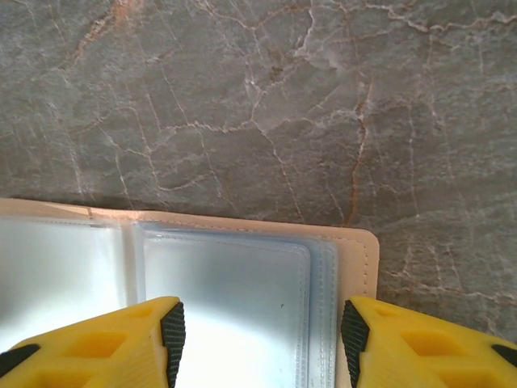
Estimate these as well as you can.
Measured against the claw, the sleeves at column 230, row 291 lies left.
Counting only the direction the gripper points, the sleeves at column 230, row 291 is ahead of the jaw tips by 0.3 in.
